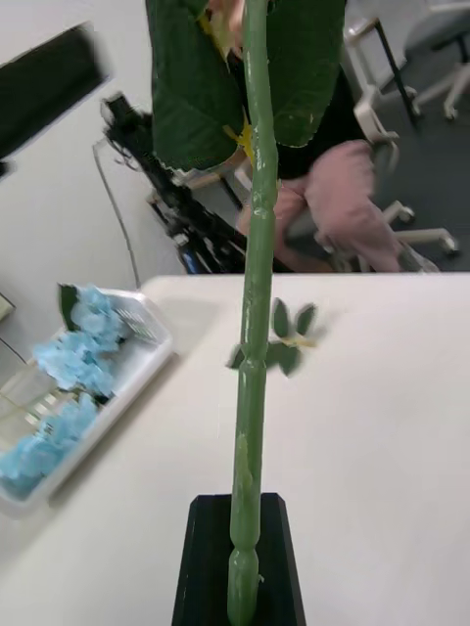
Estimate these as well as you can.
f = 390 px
Estimate how far from the lens the spot at (x=145, y=552) is. I need it in meters. Reply in plain English.
Answer: The depth is 0.41 m.
Pick the farther one: the spot at (x=353, y=168) or the spot at (x=77, y=5). Reply in plain English.
Answer: The spot at (x=77, y=5), I'd say.
Of the spot at (x=127, y=66) and the spot at (x=179, y=432), which has the smaller depth? Reply in plain English.
Answer: The spot at (x=179, y=432) sits closer.
How far off is the spot at (x=42, y=511) from whoever took this picture, in meters? Reply in plain English.
Answer: Looks like 0.57 m.
Is the spot at (x=56, y=230) less than 5 m out from the lens? Reply YES or NO.
Answer: YES
What is the distance between the spot at (x=127, y=66) and the spot at (x=77, y=5), measured point to point, in meters? Reply in plain English.
Answer: My estimate is 0.35 m.
